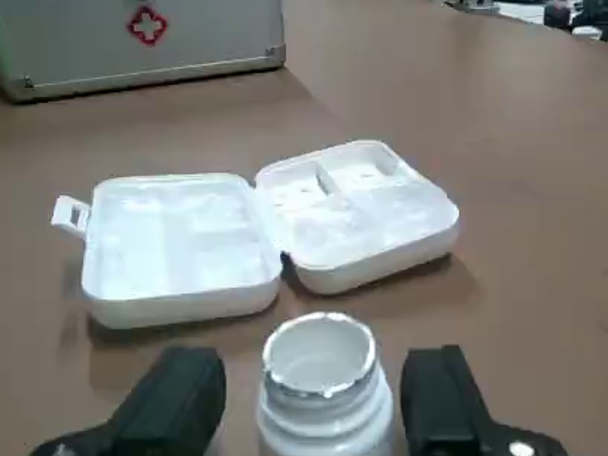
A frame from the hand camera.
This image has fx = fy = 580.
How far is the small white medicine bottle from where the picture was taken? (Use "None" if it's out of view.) 12.7 centimetres.
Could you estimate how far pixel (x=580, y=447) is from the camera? 16.6 centimetres.
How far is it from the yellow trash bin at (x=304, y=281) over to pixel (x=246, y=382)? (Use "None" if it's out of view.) None
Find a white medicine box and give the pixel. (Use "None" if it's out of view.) (x=261, y=225)
